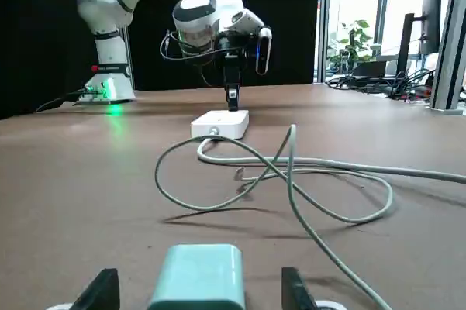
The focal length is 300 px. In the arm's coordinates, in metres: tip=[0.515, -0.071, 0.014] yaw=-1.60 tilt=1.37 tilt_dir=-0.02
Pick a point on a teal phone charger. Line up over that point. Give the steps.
Teal phone charger: pixel (198, 291)
Going straight down, the gripper lands at: (202, 272)
Gap right in the picture ≈ 0.000 m
Gap up in the picture ≈ -0.024 m
Picture right, in the arm's axes = (cos(yaw), sin(yaw)) = (cos(-1.60), sin(-1.60)) = (-0.029, -1.000)
Picture up, in the arm's axes = (-sin(yaw), cos(yaw)) = (1.000, -0.029)
Move = gap right × picture right + gap up × picture up = 0.000 × (-0.029, -1.000) + (-0.024) × (1.000, -0.029) = (-0.024, 0.001) m
New position = tip + move = (0.515, -0.071) + (-0.024, 0.001) = (0.491, -0.070) m
Length of the move = √((-0.024)² + 0.001²) = 0.024 m
Lined up to begin with (within 0.02 m)? 0.024 ≥ 0.02, so no
